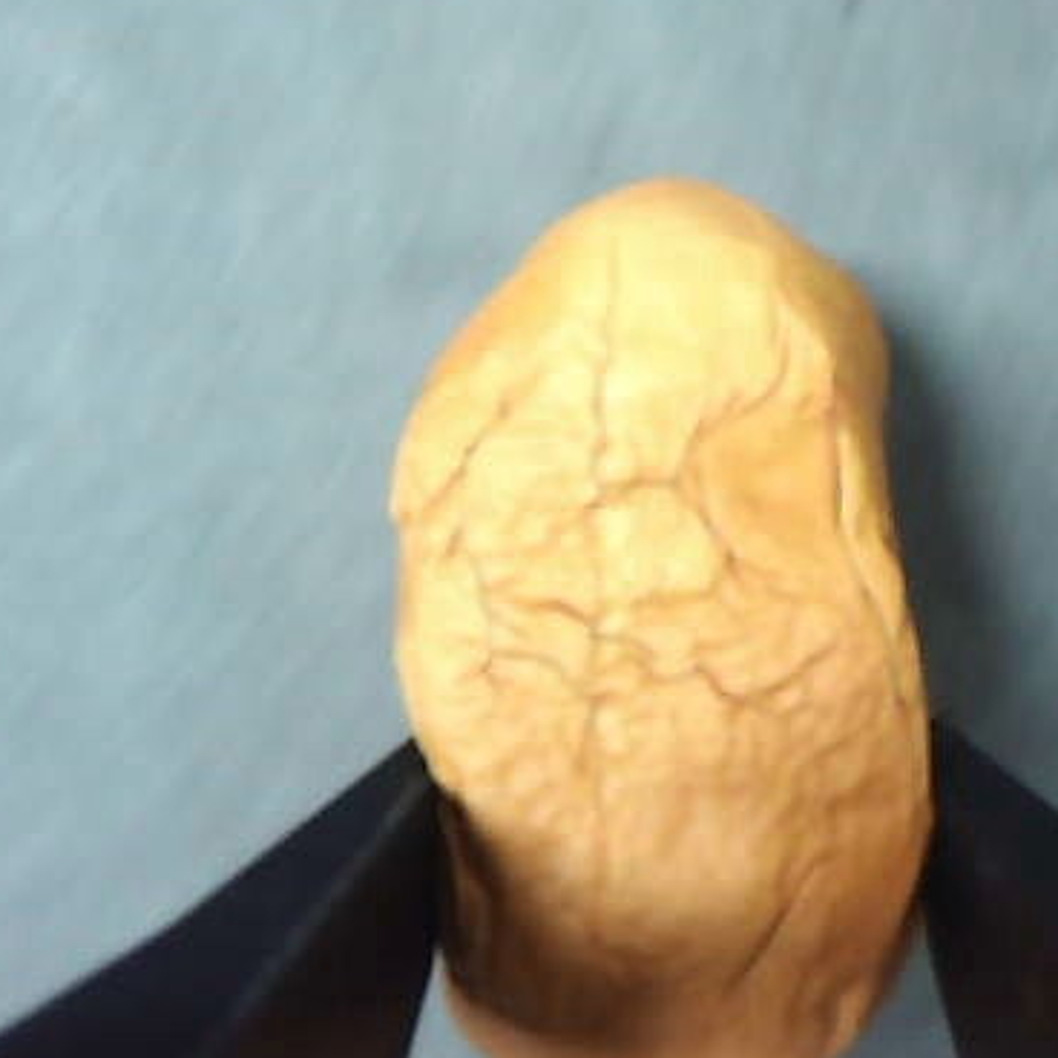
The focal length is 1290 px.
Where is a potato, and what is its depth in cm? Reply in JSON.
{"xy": [662, 659], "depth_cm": 10.5}
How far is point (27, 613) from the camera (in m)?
0.161
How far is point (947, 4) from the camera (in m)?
0.160
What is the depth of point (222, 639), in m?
0.159
